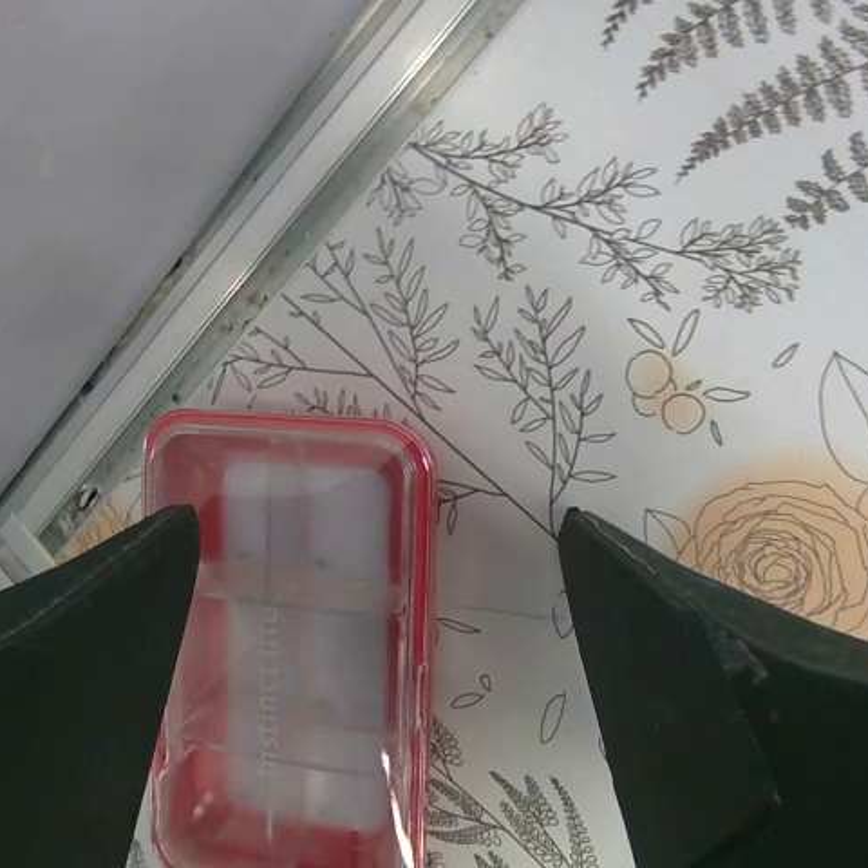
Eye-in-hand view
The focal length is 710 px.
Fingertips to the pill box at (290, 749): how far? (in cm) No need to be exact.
6
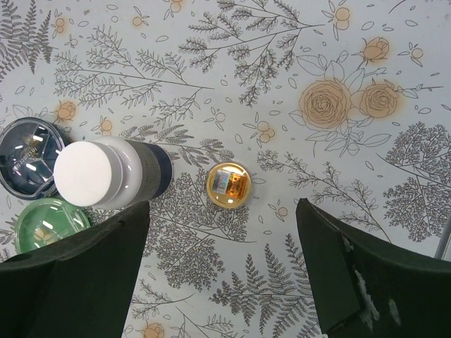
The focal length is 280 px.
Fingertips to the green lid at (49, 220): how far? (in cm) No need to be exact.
19
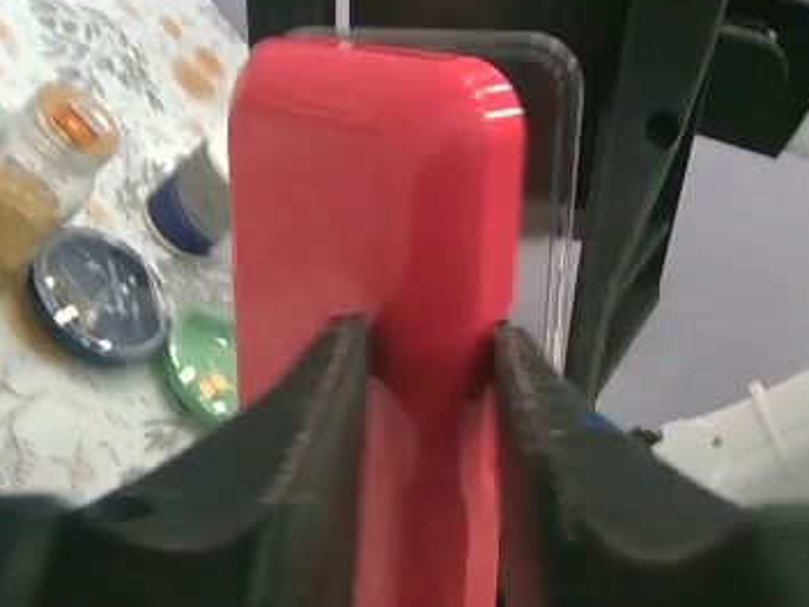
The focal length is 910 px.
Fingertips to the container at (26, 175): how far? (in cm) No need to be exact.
28
